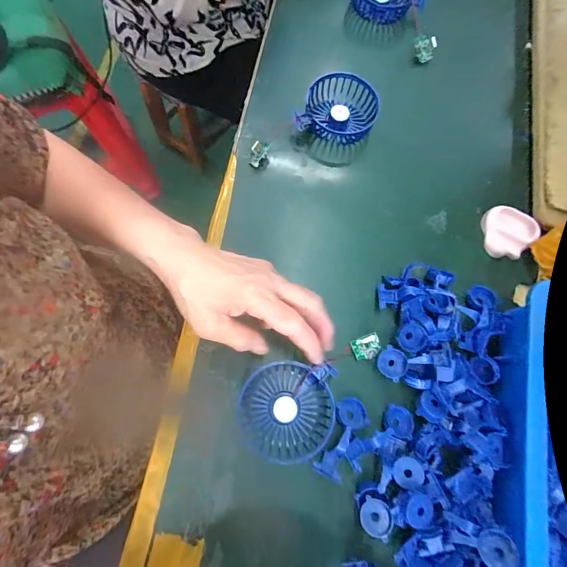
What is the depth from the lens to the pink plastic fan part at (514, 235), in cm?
41.0
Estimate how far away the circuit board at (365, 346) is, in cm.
36.5
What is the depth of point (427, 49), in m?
0.468
